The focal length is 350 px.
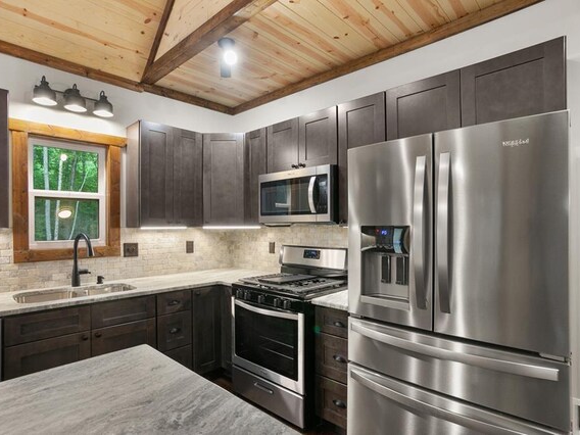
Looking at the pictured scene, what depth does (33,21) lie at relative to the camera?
8.41 ft

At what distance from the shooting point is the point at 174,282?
310 cm

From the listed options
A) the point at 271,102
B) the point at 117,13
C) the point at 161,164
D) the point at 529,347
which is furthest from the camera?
the point at 271,102

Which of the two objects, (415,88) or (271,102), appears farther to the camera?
(271,102)

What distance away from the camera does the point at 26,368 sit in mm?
2183

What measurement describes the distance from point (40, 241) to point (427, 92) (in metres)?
3.16

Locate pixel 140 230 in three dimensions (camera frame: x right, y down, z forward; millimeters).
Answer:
(-1461, 125, 3394)

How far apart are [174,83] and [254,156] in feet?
3.62

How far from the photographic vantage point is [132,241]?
3325mm

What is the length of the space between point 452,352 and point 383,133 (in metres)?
1.46

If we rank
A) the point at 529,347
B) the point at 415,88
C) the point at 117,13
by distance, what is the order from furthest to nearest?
the point at 117,13, the point at 415,88, the point at 529,347

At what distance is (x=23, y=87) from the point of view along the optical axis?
2.74 metres

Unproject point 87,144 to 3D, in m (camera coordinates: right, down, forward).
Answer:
(-1.83, -0.66, 3.14)

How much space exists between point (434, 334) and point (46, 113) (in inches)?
129

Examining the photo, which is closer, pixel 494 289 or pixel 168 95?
pixel 494 289

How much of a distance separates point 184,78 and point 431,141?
254 centimetres

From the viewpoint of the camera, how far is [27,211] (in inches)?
108

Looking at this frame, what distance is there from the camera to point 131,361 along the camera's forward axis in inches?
48.1

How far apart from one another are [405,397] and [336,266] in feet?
4.31

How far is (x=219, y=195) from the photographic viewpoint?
3.51 metres

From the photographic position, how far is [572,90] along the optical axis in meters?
2.02

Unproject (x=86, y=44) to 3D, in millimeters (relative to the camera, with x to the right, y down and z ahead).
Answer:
(-1678, -1424, 2855)

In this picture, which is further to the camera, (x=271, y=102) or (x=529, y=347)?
(x=271, y=102)
